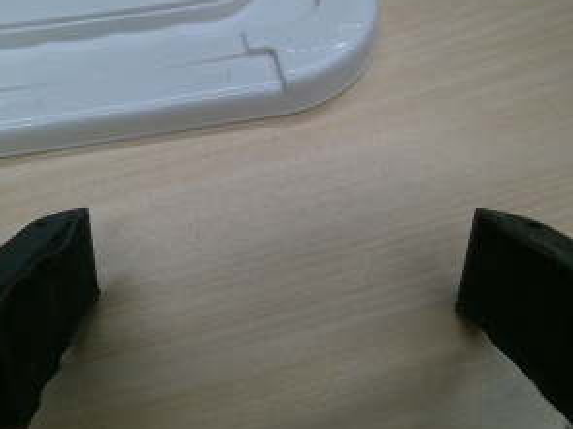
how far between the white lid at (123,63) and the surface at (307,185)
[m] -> 0.067
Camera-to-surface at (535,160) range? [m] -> 0.128
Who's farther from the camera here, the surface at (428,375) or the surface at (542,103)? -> surface at (542,103)
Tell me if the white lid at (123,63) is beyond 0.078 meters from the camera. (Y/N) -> Y.
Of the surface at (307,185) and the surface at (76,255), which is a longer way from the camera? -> surface at (307,185)
